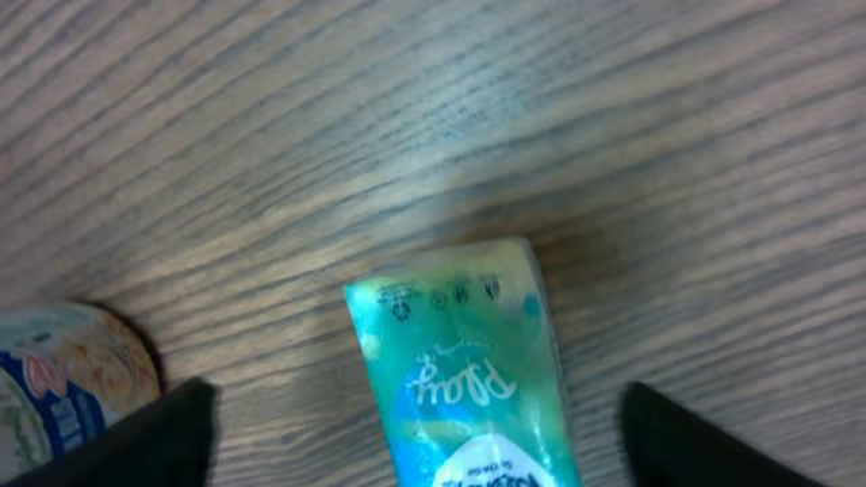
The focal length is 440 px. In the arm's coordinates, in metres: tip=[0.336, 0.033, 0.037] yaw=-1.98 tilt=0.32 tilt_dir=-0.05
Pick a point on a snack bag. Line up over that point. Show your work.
Snack bag: at (449, 313)
Spot straight below the gripper: (428, 402)
Gap right in the picture ≈ 0.005 m
Gap up in the picture ≈ 0.022 m
Picture right, in the arm's axes = (cos(yaw), sin(yaw)) = (cos(-1.98), sin(-1.98)) = (-0.398, -0.917)
Picture up, in the arm's axes = (-sin(yaw), cos(yaw)) = (0.917, -0.398)
Move = gap right × picture right + gap up × picture up = 0.005 × (-0.398, -0.917) + 0.022 × (0.917, -0.398) = (0.018, -0.013) m
Target = tip + move = (0.336, 0.033) + (0.018, -0.013) = (0.354, 0.020) m
Length of the move = √(0.018² + (-0.013)²) = 0.022 m
Already lined up (within 0.02 m)? 0.022 ≥ 0.02, so no
